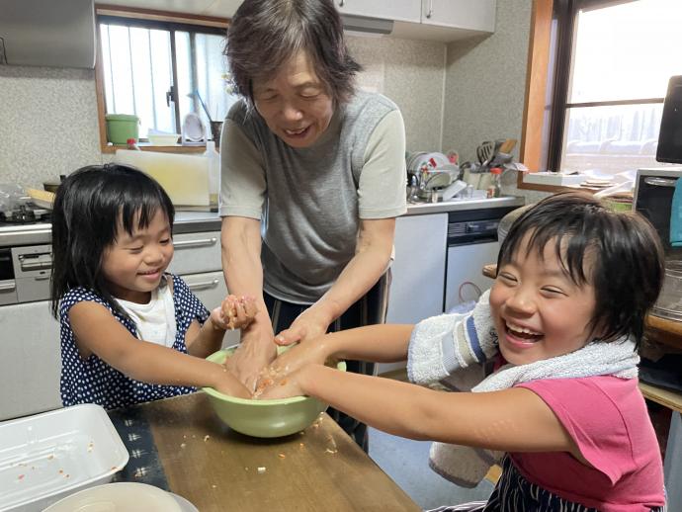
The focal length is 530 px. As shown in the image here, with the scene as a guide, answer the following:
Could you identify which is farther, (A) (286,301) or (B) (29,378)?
(B) (29,378)

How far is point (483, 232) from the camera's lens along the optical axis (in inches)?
118

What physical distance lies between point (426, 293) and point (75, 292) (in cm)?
208

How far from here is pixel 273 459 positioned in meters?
0.80

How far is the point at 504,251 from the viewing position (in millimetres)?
849

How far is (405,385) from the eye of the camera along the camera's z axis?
2.62 feet

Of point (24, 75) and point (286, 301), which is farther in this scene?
point (24, 75)

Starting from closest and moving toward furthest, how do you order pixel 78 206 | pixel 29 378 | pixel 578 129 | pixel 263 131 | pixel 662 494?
1. pixel 662 494
2. pixel 78 206
3. pixel 263 131
4. pixel 29 378
5. pixel 578 129

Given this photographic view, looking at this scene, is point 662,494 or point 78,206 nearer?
point 662,494

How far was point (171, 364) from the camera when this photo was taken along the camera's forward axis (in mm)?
910

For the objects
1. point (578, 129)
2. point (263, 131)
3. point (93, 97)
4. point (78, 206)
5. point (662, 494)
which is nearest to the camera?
point (662, 494)

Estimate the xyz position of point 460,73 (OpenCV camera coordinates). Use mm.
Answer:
(755, -1156, 3342)

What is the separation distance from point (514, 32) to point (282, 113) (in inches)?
93.8

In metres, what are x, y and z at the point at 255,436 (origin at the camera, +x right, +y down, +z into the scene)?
(-0.14, 0.29, 0.84)

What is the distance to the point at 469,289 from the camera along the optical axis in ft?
10.0

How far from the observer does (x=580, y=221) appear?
2.54 ft

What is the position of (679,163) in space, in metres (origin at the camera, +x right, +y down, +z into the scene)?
(1.20, -0.33, 1.87)

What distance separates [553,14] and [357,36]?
109 cm

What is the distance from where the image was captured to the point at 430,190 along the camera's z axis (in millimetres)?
2896

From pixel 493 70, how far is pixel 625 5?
0.72 meters

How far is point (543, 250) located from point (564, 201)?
0.35 ft

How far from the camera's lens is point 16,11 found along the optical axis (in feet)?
6.87

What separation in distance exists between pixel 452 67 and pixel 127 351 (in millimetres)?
3032
